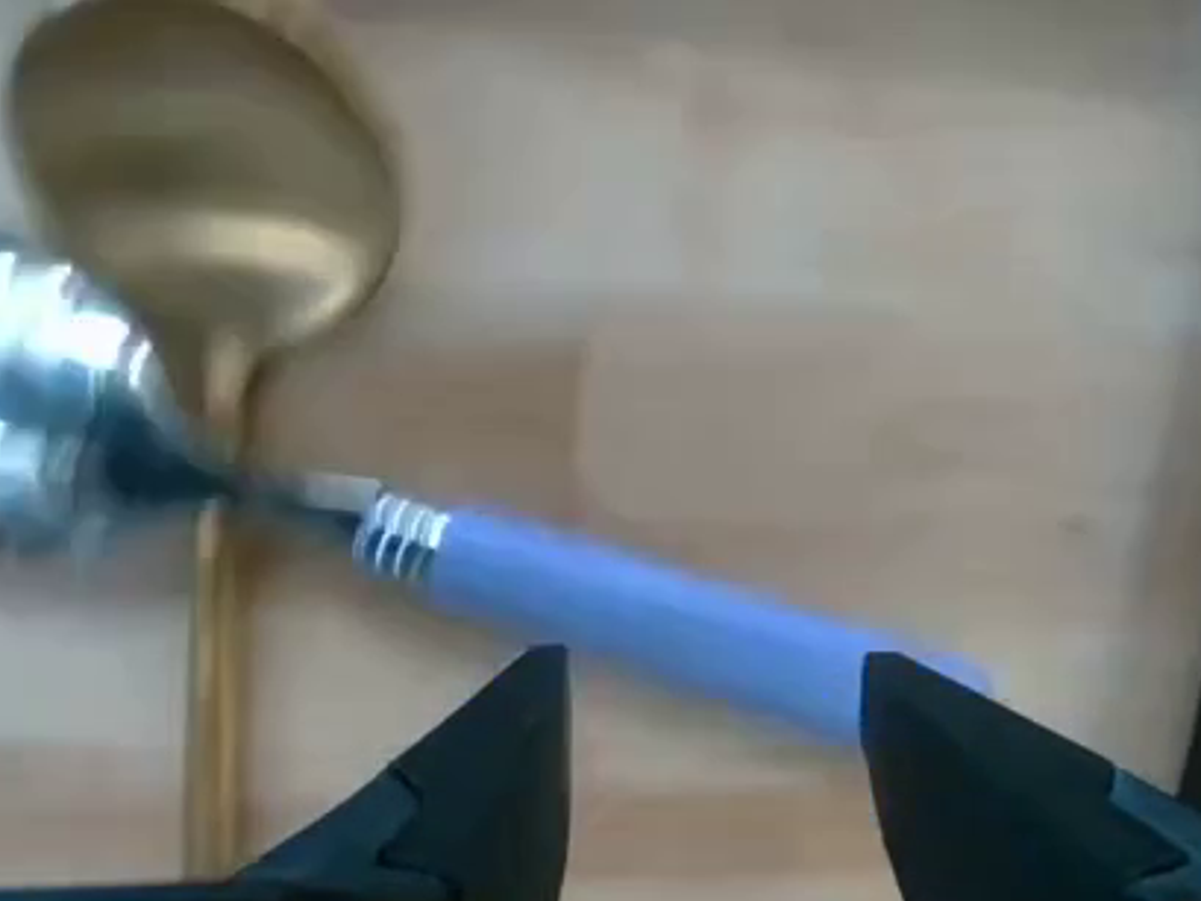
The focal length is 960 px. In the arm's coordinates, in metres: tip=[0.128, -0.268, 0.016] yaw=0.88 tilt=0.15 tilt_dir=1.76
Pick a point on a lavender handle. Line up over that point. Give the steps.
Lavender handle: at (521, 576)
Going straight down, the gripper lands at: (714, 618)
Gap right in the picture ≈ -0.026 m
Gap up in the picture ≈ 0.007 m
Picture right, in the arm's axes = (cos(yaw), sin(yaw)) = (cos(0.88), sin(0.88)) = (0.637, 0.771)
Picture up, in the arm's axes = (-sin(yaw), cos(yaw)) = (-0.771, 0.637)
Move = gap right × picture right + gap up × picture up = -0.026 × (0.637, 0.771) + 0.007 × (-0.771, 0.637) = (-0.022, -0.016) m
New position = tip + move = (0.128, -0.268) + (-0.022, -0.016) = (0.106, -0.284) m
Distance to move = √((-0.022)² + (-0.016)²) = 0.027 m
Lined up before the move (within 0.02 m)? 0.027 ≥ 0.02, so no
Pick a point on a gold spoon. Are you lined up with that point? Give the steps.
Gold spoon: at (195, 136)
Going straight down, the gripper lands at: (714, 618)
Gap right in the picture ≈ -0.060 m
Gap up in the picture ≈ 0.060 m
Picture right, in the arm's axes = (cos(yaw), sin(yaw)) = (cos(0.88), sin(0.88)) = (0.637, 0.771)
Picture up, in the arm's axes = (-sin(yaw), cos(yaw)) = (-0.771, 0.637)
Move = gap right × picture right + gap up × picture up = -0.060 × (0.637, 0.771) + 0.060 × (-0.771, 0.637) = (-0.084, -0.008) m
New position = tip + move = (0.128, -0.268) + (-0.084, -0.008) = (0.044, -0.276) m
Distance to move = √((-0.084)² + (-0.008)²) = 0.084 m
Lined up (within 0.02 m)? 0.084 ≥ 0.02, so no
